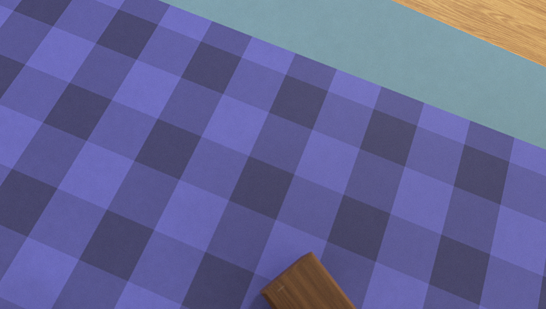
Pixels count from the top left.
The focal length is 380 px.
the surface at (25, 45) z-depth (millimetres): 215
Distance (the surface at (235, 49), the block at (305, 288)) (millimetres): 138
more distant: the surface at (508, 222) or the block at (305, 288): surface at (508, 222)
the surface at (235, 49) camera distance (millimetres): 222
depth reading for the surface at (527, 283) (millimetres): 190
